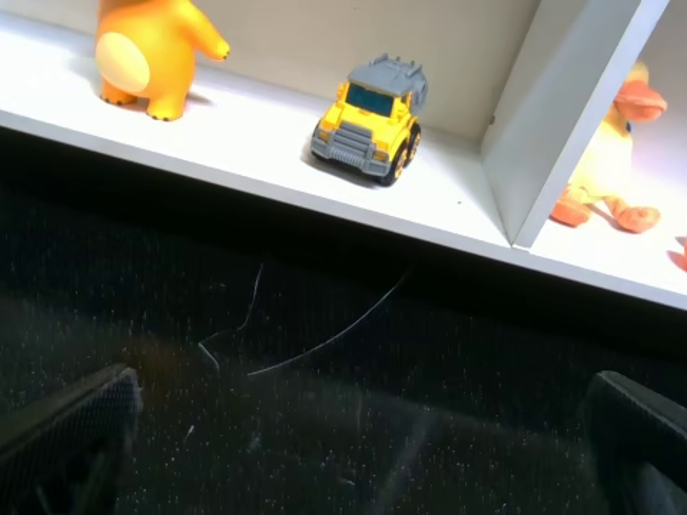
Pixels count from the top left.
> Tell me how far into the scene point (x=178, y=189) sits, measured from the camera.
0.427 m
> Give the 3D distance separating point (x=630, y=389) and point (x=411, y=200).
0.243 m
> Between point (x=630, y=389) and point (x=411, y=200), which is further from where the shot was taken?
point (x=411, y=200)
